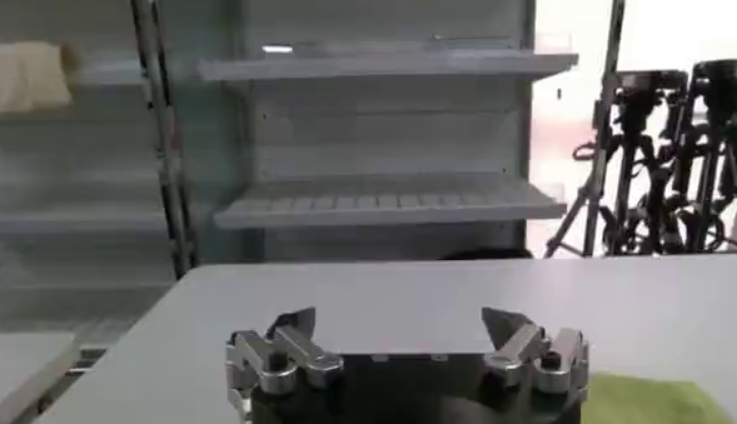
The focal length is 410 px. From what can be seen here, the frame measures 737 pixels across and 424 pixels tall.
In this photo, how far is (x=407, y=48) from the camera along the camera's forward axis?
4.269ft

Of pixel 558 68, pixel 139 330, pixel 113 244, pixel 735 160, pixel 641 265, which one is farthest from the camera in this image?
pixel 113 244

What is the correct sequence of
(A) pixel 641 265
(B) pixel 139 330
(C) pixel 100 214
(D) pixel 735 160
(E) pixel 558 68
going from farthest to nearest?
(D) pixel 735 160
(C) pixel 100 214
(E) pixel 558 68
(A) pixel 641 265
(B) pixel 139 330

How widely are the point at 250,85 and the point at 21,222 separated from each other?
714mm

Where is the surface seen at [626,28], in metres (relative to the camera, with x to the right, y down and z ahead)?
(0.894, -0.637, 1.406)

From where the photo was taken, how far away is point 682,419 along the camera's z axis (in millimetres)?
293

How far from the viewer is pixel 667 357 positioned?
36.1cm

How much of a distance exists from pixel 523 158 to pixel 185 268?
1064mm

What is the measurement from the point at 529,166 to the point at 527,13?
0.48 m

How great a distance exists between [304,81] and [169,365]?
3.566 ft

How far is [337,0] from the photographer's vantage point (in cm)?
127.6

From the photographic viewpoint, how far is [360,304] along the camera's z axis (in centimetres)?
47.1

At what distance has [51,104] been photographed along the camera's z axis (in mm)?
982

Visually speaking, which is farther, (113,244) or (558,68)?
(113,244)

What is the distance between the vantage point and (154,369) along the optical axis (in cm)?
37.2

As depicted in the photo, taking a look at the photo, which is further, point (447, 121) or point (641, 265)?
point (447, 121)

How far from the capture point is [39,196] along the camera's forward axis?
126.3 centimetres

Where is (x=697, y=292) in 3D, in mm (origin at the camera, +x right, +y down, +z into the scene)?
(386, 94, 471)

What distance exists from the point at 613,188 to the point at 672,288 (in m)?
0.90

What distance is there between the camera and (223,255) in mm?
1138

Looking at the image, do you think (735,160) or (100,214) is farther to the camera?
(735,160)

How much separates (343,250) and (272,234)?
249mm

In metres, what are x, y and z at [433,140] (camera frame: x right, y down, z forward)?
(0.214, -0.234, 1.355)
